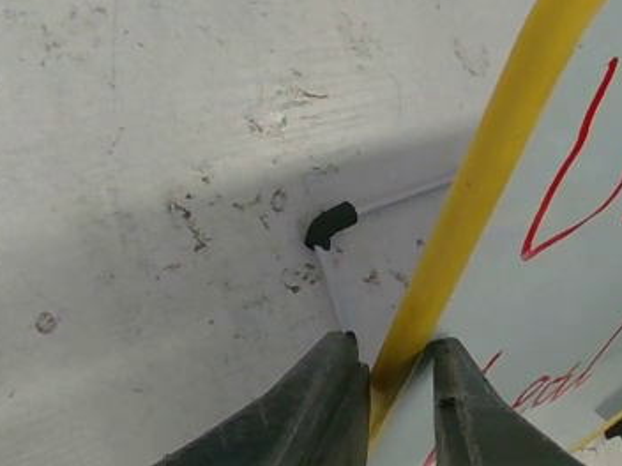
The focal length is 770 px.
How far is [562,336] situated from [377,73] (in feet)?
0.593

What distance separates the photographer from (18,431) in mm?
251

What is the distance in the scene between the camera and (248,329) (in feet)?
0.976

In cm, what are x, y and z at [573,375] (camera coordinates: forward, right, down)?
(23.7, 8.5, 4.6)

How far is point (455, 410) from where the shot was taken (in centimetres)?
9.9

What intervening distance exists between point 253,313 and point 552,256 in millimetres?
167

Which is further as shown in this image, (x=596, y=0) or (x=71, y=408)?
(x=71, y=408)

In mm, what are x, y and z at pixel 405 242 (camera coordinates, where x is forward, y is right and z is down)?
(344, 44, 5)

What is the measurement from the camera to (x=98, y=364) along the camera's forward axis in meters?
0.266

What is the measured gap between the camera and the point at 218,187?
0.296 metres

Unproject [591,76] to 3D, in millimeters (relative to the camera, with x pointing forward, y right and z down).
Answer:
(108, 41, -23)

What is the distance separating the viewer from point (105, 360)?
10.54 inches

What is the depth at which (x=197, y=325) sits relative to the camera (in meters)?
0.286

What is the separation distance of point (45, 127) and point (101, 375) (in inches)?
3.28

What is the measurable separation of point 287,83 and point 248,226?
62mm

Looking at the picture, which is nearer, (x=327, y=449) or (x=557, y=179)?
(x=327, y=449)

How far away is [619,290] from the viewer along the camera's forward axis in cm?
19.8

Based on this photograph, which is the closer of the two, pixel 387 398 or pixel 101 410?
pixel 387 398

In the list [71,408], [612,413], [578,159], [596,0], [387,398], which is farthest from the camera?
[612,413]

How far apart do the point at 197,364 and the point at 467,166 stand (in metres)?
0.191

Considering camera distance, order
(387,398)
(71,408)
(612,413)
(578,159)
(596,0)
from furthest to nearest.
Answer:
1. (612,413)
2. (71,408)
3. (387,398)
4. (578,159)
5. (596,0)

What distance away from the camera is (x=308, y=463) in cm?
8.5

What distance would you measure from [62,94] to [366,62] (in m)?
0.132
